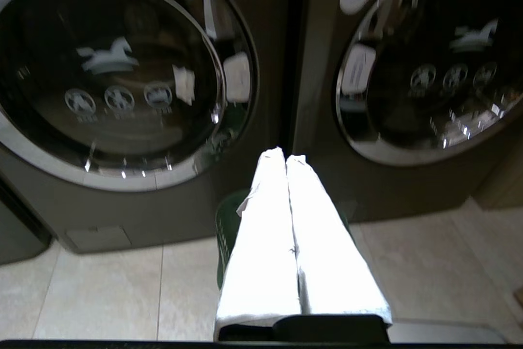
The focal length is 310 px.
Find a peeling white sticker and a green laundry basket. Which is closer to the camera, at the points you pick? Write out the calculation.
Peeling white sticker: pixel (362, 57), depth ~ 61.8 cm
Green laundry basket: pixel (226, 217), depth ~ 81.4 cm
Depths: 61.8 < 81.4
Closer to the camera: peeling white sticker
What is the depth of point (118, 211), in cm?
85.7
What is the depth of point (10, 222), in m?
0.879
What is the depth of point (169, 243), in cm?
101.8
